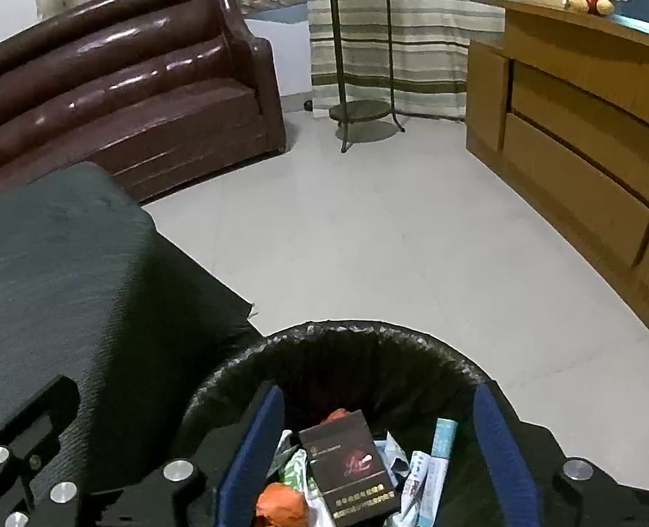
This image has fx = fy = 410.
<question>Give me the depth of the orange wrapper @ (x=284, y=514).</question>
<answer>~25.1 centimeters</answer>
<question>How far back is the long wooden cabinet @ (x=633, y=150) relative to the dark cigarette box @ (x=351, y=476), as seen by the camera?</question>
<answer>~42.6 centimeters</answer>
<question>Which object, the black bag @ (x=449, y=356) or the brown sofa @ (x=106, y=83), has more distance to the camera?</question>
<answer>the brown sofa</answer>
